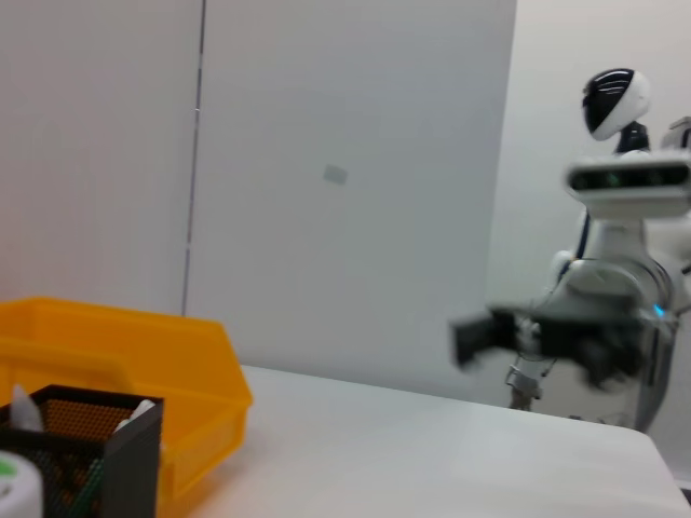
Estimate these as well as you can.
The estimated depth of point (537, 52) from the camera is 2462 mm.
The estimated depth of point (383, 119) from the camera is 841 mm.
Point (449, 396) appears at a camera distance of 854 mm.
